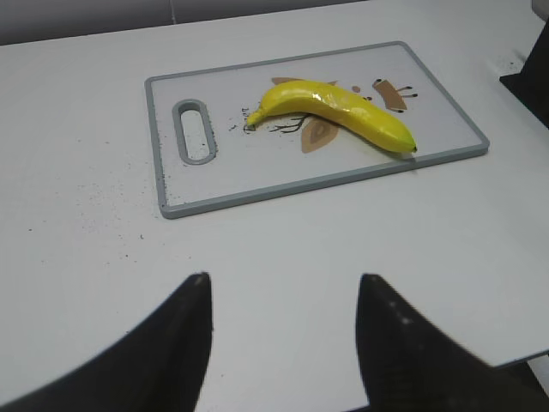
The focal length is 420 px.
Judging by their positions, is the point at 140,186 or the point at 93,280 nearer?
the point at 93,280

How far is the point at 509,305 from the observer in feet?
1.121

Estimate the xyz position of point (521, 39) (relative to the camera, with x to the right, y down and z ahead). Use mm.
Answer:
(336, -212, 582)

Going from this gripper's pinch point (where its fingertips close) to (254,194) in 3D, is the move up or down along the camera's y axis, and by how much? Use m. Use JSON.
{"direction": "up", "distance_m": 0.032}

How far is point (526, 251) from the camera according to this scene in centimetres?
37.4

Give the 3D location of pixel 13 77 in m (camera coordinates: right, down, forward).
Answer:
(-0.336, -0.148, 0.542)

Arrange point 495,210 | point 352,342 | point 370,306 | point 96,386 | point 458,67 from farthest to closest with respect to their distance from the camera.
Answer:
1. point 458,67
2. point 495,210
3. point 352,342
4. point 370,306
5. point 96,386

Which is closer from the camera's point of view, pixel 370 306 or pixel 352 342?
pixel 370 306

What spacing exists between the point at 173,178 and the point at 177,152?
1.48 inches

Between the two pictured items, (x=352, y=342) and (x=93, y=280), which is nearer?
(x=352, y=342)

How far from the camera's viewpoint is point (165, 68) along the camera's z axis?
0.552 m

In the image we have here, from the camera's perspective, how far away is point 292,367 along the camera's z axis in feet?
1.020

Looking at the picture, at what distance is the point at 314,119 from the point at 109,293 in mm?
275

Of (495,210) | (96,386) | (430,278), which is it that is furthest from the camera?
(495,210)

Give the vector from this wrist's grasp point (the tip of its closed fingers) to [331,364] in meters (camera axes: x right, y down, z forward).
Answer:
(0.038, 0.093, 0.192)

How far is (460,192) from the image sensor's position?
416 mm

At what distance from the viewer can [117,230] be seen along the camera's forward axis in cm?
38.9

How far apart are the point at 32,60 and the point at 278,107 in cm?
35.3

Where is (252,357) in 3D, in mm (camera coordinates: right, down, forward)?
(-18, 122, 316)

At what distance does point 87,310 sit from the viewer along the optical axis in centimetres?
34.0

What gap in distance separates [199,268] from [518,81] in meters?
0.437

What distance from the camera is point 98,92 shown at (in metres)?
0.520

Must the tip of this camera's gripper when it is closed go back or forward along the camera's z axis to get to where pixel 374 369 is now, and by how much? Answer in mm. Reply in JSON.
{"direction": "back", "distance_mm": 18}

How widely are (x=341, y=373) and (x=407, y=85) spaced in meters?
0.353

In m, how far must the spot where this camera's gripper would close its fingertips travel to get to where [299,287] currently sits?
0.237

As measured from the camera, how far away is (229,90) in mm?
512

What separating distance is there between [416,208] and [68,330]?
0.319 meters
